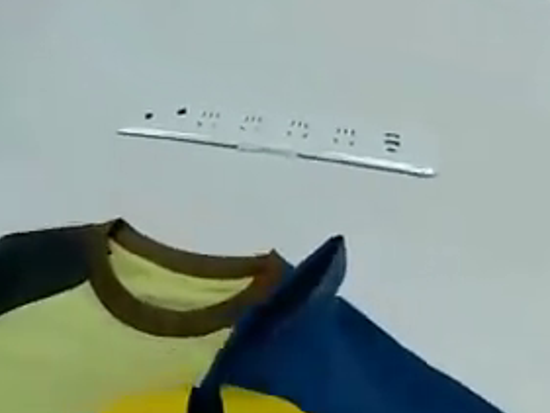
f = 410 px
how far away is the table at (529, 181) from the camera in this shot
32.5 cm.

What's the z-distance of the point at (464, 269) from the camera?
27.2 cm.

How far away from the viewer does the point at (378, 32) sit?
50.3 cm.

